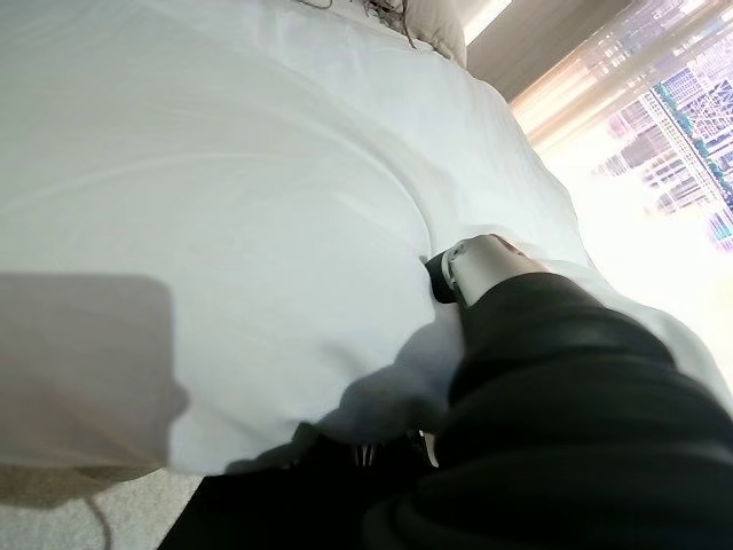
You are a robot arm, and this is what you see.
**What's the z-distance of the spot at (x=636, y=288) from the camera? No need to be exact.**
2.3 m

